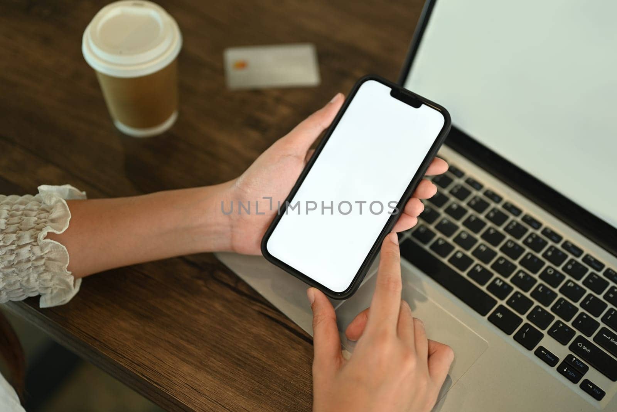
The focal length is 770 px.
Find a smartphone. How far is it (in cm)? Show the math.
Position in the image: (355, 186)
Endpoints: (300, 277), (413, 94)
Size in the image = sqrt((413 - 300)^2 + (277 - 94)^2) = 215 px
Physical size ≈ 14.7 cm
Depth = focal length * physical size / size in the image = 770 * 14.7 / 215 = 52.6 cm
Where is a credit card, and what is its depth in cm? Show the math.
Position in the image: (271, 66)
Endpoints: (225, 68), (317, 65)
Size in the image = sqrt((317 - 225)^2 + (68 - 65)^2) = 92 px
Physical size ≈ 7.9 cm
Depth = focal length * physical size / size in the image = 770 * 7.9 / 92 = 66.1 cm
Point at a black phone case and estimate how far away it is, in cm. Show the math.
Position in the image: (400, 204)
Endpoints: (304, 280), (416, 95)
Size in the image = sqrt((416 - 304)^2 + (280 - 95)^2) = 216 px
Physical size ≈ 14.6 cm
Depth = focal length * physical size / size in the image = 770 * 14.6 / 216 = 52.0 cm
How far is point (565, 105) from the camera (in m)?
0.53
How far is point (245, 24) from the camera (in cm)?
68.8
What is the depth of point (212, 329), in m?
0.52
